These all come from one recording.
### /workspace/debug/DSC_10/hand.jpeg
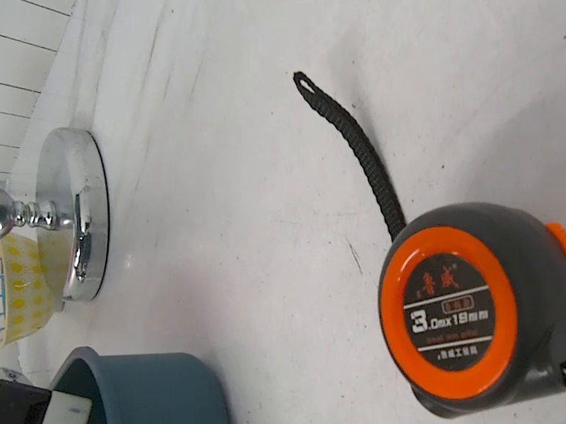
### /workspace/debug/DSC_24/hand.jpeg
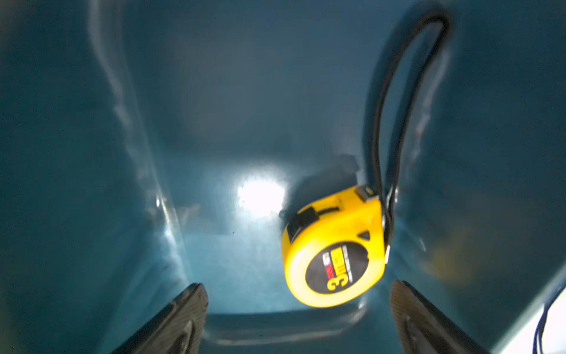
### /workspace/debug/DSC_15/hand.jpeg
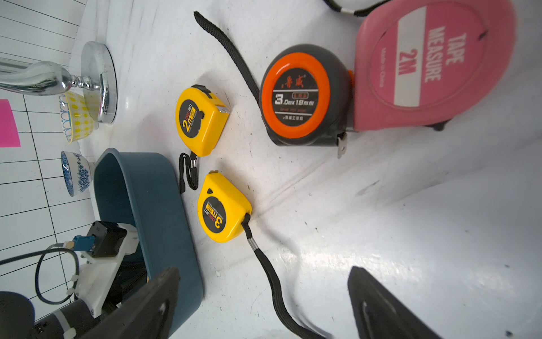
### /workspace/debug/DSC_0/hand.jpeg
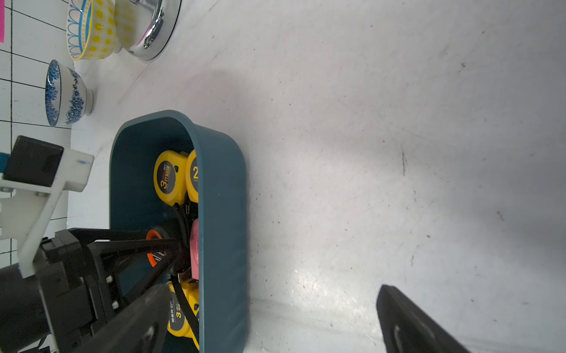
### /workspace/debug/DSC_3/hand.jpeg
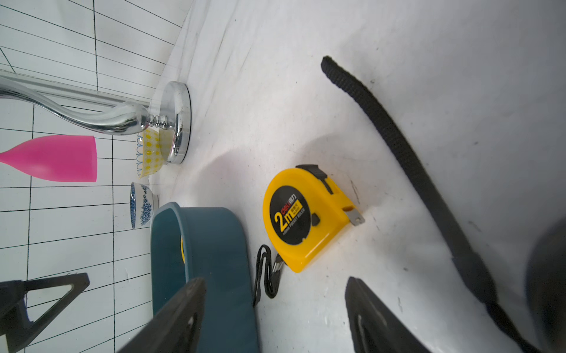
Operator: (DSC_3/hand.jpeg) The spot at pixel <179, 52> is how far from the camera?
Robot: 41.0 centimetres.
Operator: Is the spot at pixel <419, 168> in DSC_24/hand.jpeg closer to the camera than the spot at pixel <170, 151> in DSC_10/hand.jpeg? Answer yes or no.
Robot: Yes.
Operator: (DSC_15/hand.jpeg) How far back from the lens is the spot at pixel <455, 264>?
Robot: 10.6 centimetres.
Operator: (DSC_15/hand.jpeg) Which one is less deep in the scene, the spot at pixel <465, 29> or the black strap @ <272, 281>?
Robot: The spot at pixel <465, 29>.
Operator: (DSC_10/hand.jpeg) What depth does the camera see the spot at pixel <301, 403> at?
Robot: 23.6 centimetres.
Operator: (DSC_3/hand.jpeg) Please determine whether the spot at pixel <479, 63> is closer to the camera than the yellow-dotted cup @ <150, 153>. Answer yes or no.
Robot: Yes.
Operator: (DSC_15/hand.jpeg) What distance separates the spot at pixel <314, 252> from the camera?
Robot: 15.7 centimetres.
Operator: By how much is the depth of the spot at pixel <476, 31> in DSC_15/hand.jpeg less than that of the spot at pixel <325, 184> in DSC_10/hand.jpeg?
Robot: 15.1 centimetres.
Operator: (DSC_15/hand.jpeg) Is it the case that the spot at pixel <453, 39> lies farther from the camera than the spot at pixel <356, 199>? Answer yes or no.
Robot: No.
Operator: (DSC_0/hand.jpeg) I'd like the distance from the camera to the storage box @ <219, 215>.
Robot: 17.6 centimetres.
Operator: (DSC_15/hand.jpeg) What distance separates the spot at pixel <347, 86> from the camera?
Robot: 10.4 centimetres.
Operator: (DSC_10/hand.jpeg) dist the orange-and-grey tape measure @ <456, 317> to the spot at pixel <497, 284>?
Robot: 1.6 centimetres.
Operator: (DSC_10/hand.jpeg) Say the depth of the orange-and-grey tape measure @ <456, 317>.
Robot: 12.2 centimetres.
